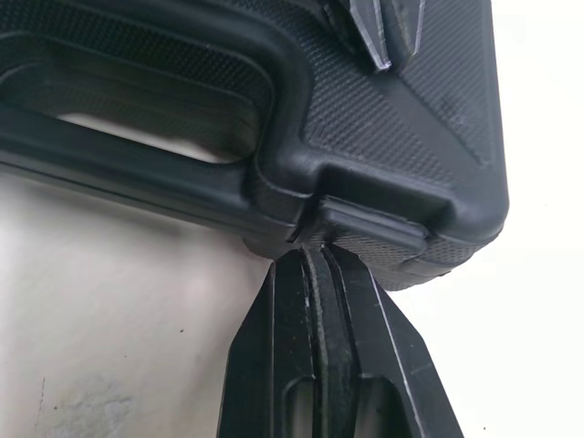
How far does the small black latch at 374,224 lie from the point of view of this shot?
84 millimetres

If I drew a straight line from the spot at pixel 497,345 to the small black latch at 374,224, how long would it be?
82 millimetres

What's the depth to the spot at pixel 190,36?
82 millimetres

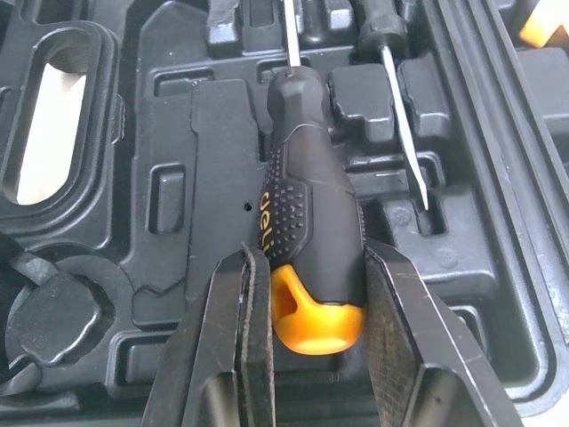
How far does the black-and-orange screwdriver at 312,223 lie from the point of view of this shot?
85 millimetres

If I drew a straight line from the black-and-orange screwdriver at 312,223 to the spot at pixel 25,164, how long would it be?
124 millimetres

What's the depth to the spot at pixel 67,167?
154 millimetres

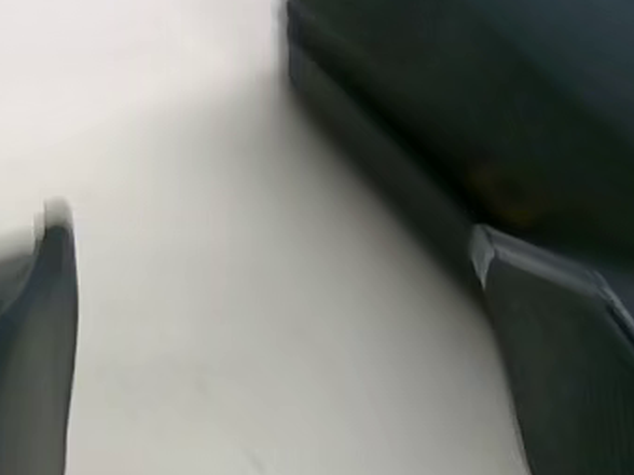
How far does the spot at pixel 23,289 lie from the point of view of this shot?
67 millimetres

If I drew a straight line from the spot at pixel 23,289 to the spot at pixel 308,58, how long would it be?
156 millimetres

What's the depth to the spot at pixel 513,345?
90 millimetres

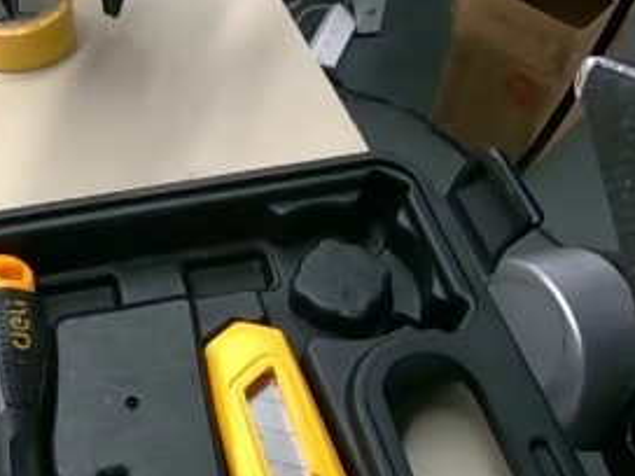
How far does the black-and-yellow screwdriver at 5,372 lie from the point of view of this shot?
251 millimetres

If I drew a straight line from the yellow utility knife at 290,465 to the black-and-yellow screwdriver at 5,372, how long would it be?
83 millimetres

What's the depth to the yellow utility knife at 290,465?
244 millimetres

